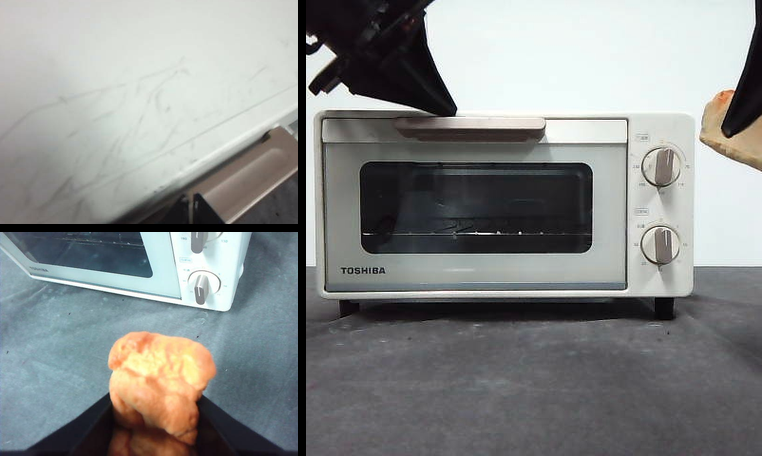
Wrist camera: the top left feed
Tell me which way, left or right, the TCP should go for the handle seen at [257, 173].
The handle seen at [257, 173]? right.

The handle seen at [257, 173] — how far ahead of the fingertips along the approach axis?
0.9 inches from the fingertips.

